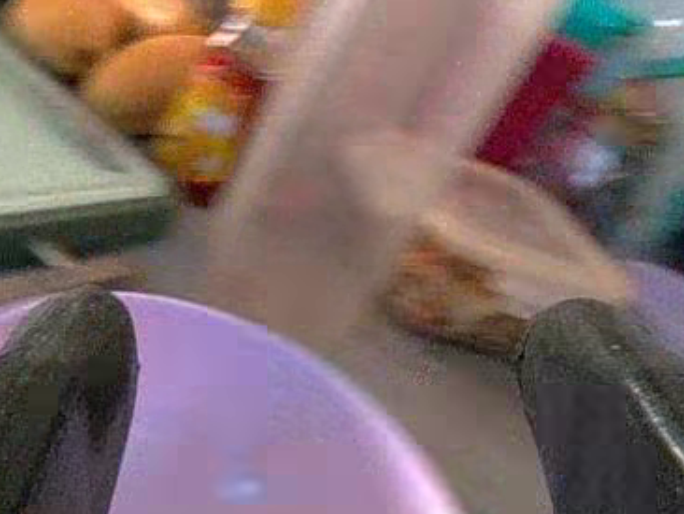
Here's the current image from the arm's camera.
Input: What depth does the camera see the spot at pixel (x=270, y=456) at? I need it in inches. No need to be exact. Tell me briefly.
Output: 9 inches from the camera.
Input: How much distance separates the camera from the spot at pixel (x=539, y=365)? I need it in inches. No need to be exact. Tell me briefly.
Output: Roughly 4 inches.
Input: Is the spot at pixel (x=318, y=404) farther from the camera than the spot at pixel (x=212, y=116), or is it the other way around? Tell me briefly.
Output: The spot at pixel (x=212, y=116) is further away.
Input: Distance from the spot at pixel (x=212, y=116) to the spot at pixel (x=240, y=430)? I need it in inches. No need to be exact. Tell me briefly.
Output: Looks like 9 inches.
Input: Say the depth of the spot at pixel (x=438, y=329). I need it in inches. No need to be exact. Tell me briefly.
Output: It's about 16 inches away.
Input: How far would I have to move to get from the spot at pixel (x=539, y=365) to the spot at pixel (x=270, y=456) in a straight line? I need it in inches. No need to be exact. Tell me briefly.
Output: That's roughly 6 inches.
